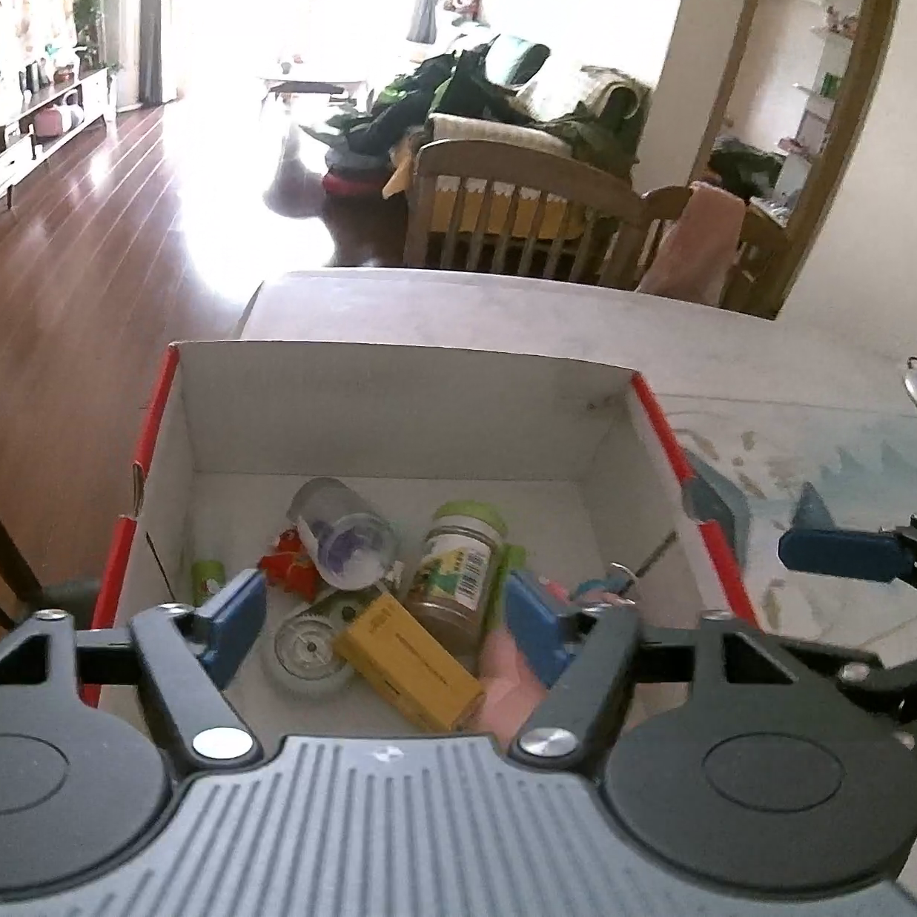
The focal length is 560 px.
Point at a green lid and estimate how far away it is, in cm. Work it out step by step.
Pixel: (472, 510)
Edges: (440, 507), (506, 523)
Size in the image = sqrt((506 - 440)^2 + (523 - 507)^2) = 68 px
Actual size: about 3.9 cm
Depth = focal length * actual size / size in the image = 560 * 3.9 / 68 = 32.1 cm
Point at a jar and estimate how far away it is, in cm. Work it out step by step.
Pixel: (448, 597)
Edges: (417, 568), (491, 586)
Size in the image = sqrt((491 - 417)^2 + (586 - 568)^2) = 76 px
Actual size: about 4.0 cm
Depth = focal length * actual size / size in the image = 560 * 4.0 / 76 = 29.5 cm
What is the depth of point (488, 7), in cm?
297.5
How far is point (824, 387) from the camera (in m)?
0.57
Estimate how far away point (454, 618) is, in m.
0.27
